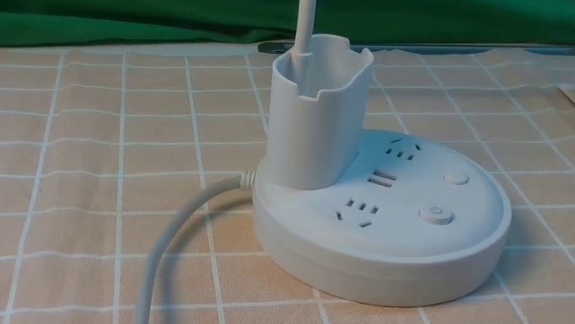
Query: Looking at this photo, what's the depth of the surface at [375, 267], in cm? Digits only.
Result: 33.7
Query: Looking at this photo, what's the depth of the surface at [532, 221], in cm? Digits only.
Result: 42.7
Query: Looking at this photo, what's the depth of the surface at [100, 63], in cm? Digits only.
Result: 56.0
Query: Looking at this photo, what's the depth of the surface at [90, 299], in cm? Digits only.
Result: 33.7
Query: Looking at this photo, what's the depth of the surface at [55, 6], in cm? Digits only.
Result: 59.1
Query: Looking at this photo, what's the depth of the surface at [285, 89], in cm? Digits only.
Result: 35.8
